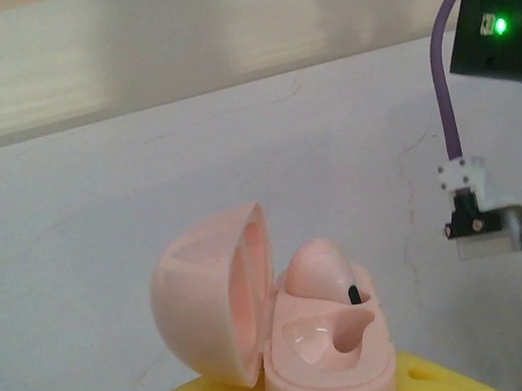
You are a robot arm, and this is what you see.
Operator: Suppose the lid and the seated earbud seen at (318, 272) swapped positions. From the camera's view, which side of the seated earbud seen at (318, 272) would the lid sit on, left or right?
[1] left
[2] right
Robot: 2
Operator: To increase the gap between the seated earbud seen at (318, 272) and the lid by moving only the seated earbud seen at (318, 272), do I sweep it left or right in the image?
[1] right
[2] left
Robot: 1
